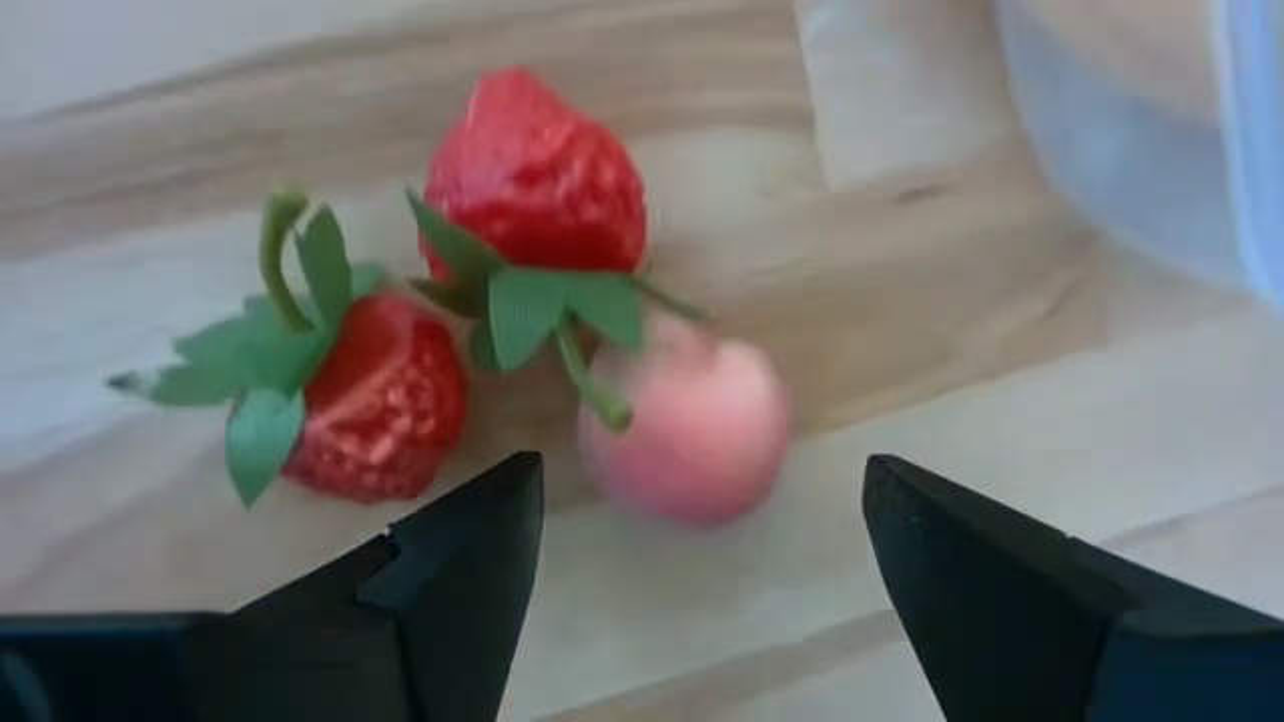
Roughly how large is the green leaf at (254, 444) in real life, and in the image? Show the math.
Actual size ≈ 1.2 cm
Opposite edges: (233, 484), (281, 396)
Apparent size = √((281 − 233)² + (484 − 396)²) = 100 px
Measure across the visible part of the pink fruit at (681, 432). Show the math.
Actual size ≈ 3.0 cm
Opposite edges: (654, 514), (713, 337)
Apparent size = √((713 − 654)² + (514 − 337)²) = 187 px
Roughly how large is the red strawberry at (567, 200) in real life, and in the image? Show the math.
Actual size ≈ 3.0 cm
Opposite edges: (458, 125), (643, 252)
Apparent size = √((643 − 458)² + (252 − 125)²) = 224 px
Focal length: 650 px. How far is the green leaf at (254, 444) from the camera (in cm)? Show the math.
Depth = focal length × actual size / apparent size = 650 × 1.2 / 100 = 7.8 cm
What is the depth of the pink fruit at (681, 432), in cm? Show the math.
Depth = focal length × actual size / apparent size = 650 × 3.0 / 187 = 10.4 cm
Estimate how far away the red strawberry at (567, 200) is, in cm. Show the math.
Depth = focal length × actual size / apparent size = 650 × 3.0 / 224 = 8.7 cm
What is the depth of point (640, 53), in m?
0.10
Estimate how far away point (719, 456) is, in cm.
10.2
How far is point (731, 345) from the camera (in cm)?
10.8
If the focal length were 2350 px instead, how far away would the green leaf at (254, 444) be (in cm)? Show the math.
Depth = focal length × actual size / apparent size = 2350 × 1.2 / 100 = 28.2 cm
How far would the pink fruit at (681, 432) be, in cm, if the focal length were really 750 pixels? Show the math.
Depth = focal length × actual size / apparent size = 750 × 3.0 / 187 = 12.0 cm
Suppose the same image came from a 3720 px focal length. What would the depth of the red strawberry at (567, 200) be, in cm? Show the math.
Depth = focal length × actual size / apparent size = 3720 × 3.0 / 224 = 49.8 cm
